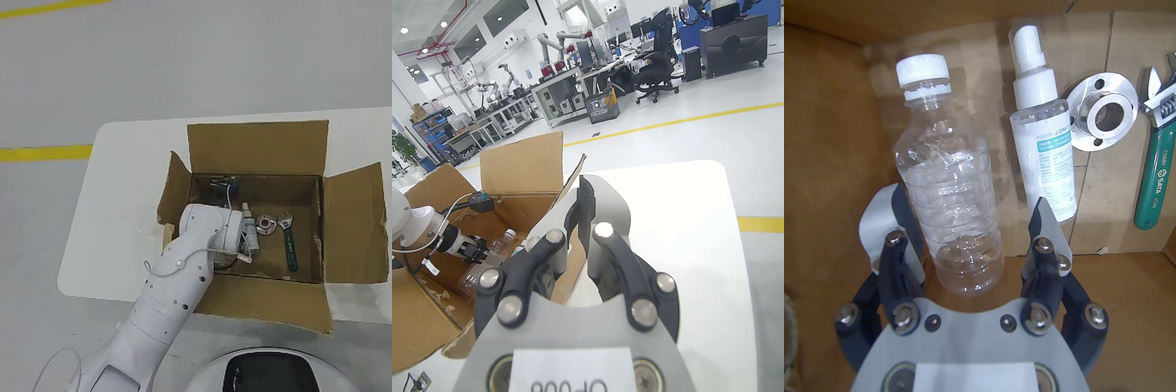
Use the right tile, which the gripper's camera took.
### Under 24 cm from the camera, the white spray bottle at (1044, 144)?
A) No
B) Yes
B

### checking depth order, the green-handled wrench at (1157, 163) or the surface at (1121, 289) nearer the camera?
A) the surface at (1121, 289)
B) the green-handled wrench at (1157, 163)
B

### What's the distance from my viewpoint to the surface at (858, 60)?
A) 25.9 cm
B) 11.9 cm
B

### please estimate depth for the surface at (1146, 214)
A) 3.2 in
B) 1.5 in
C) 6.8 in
C

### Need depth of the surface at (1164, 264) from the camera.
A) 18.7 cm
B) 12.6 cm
A

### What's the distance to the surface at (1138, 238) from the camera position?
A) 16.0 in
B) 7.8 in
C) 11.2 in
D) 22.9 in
B

